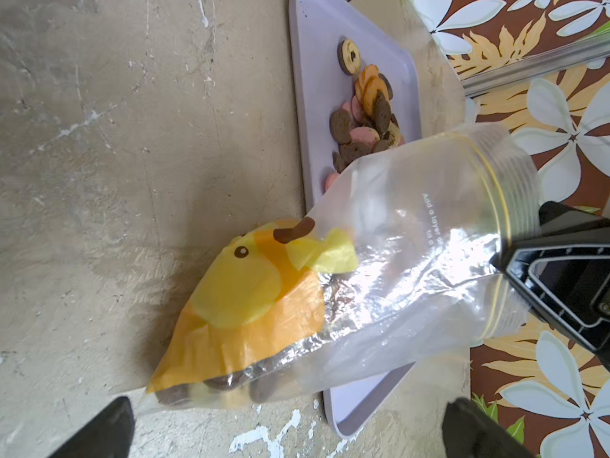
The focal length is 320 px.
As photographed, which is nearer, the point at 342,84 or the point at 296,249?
the point at 296,249

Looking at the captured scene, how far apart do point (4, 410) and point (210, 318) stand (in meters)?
0.085

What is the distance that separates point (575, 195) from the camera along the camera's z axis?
661 millimetres

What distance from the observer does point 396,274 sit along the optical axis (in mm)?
163

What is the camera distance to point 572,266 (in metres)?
0.191

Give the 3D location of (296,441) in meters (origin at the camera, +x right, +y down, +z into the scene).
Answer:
(-0.007, 0.161, 0.252)

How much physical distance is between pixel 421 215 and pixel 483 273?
4.6 cm

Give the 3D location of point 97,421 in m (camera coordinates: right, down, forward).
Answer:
(-0.053, 0.046, 0.078)

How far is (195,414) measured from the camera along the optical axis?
183 mm

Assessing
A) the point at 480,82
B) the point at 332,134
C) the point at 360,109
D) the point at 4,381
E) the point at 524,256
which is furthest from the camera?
the point at 480,82

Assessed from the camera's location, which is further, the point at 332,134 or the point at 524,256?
the point at 332,134

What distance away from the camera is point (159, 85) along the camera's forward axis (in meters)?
0.176

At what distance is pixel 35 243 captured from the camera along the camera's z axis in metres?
0.130

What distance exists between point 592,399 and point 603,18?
25.65 inches

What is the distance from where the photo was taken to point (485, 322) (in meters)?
0.185

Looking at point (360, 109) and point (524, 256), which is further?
point (360, 109)

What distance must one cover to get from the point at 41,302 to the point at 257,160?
149 millimetres

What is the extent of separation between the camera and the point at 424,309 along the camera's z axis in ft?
0.562

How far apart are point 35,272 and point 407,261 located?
169 millimetres

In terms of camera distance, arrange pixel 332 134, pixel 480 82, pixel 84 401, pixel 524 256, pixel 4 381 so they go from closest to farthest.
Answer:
pixel 4 381, pixel 84 401, pixel 524 256, pixel 332 134, pixel 480 82

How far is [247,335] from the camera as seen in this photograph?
147mm

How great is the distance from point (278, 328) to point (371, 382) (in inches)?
9.38

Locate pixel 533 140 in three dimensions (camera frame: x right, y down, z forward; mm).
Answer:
(494, -178, 714)
